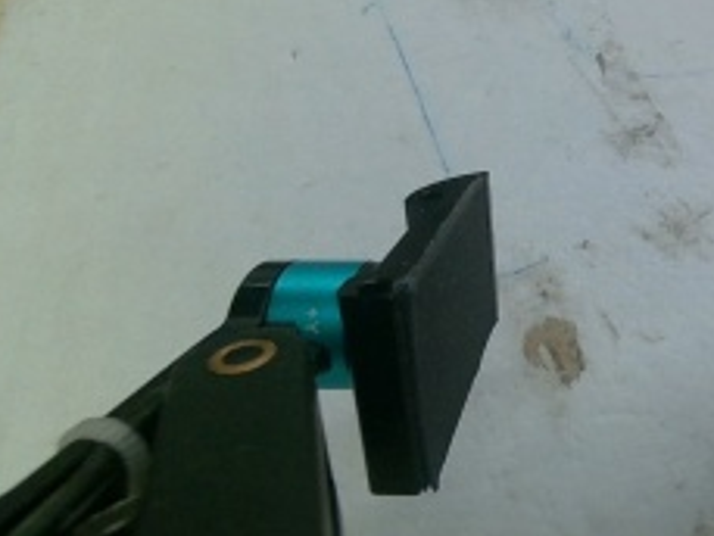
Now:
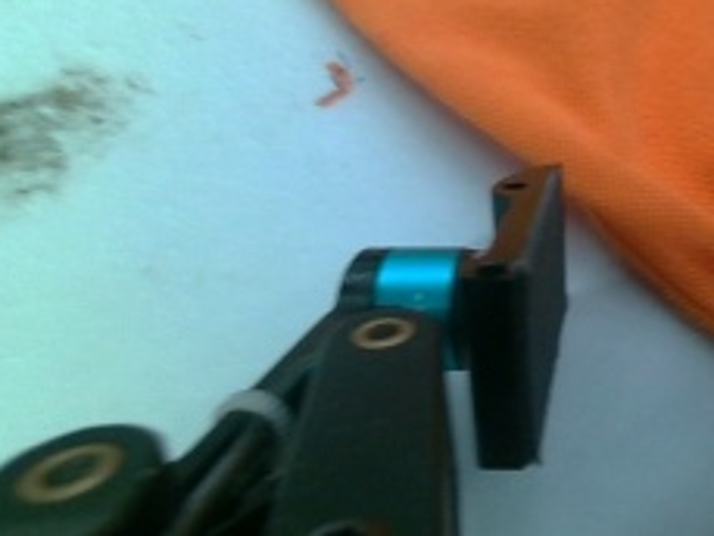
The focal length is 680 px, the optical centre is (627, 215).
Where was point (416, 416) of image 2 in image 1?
on the gripper
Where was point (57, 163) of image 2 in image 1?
out of view
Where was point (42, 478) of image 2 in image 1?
on the gripper
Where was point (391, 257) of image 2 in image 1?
on the gripper
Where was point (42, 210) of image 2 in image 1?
out of view
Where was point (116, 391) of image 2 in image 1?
out of view
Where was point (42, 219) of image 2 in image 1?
out of view
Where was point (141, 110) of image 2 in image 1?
out of view
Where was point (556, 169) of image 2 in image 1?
on the gripper
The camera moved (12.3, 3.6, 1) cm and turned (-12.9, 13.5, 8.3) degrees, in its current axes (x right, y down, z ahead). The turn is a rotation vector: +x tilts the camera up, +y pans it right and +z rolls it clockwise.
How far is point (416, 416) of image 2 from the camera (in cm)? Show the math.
In image 1: it moves with the camera, so can't triangulate
Estimated depth: about 5.9 cm
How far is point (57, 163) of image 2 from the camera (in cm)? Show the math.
In image 1: out of view, so can't triangulate
Estimated depth: about 11.7 cm
